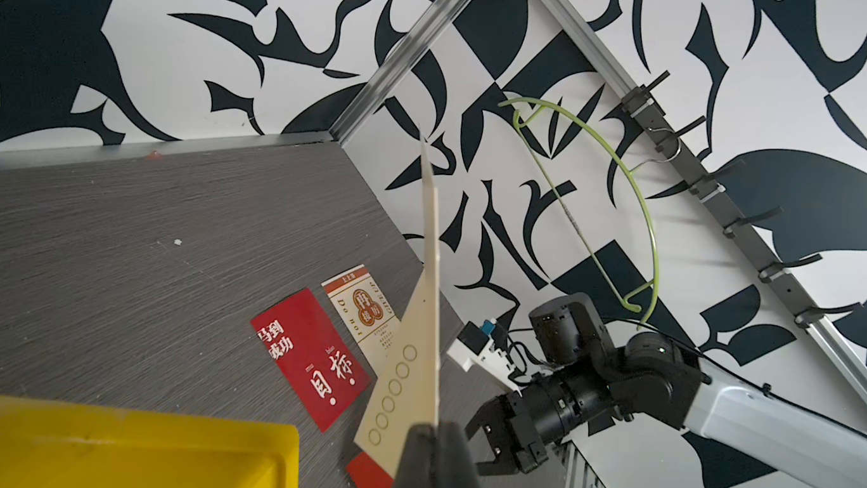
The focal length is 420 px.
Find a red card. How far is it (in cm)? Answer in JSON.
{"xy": [324, 372], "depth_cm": 51.4}
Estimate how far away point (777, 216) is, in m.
0.622
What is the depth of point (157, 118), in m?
0.523
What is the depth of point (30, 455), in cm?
13.6
